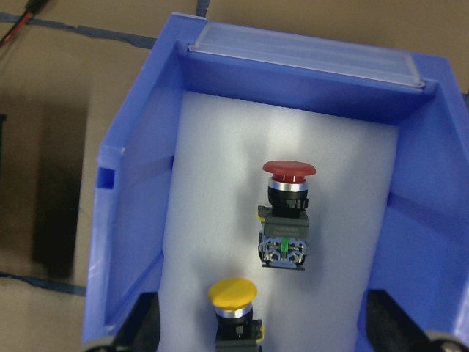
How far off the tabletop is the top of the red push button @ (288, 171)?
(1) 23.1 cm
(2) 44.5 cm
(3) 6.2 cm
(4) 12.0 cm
3
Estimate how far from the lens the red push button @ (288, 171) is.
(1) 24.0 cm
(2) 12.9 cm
1
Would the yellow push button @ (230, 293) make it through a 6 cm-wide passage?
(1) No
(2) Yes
2
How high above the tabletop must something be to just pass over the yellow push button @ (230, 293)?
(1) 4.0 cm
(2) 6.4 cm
2
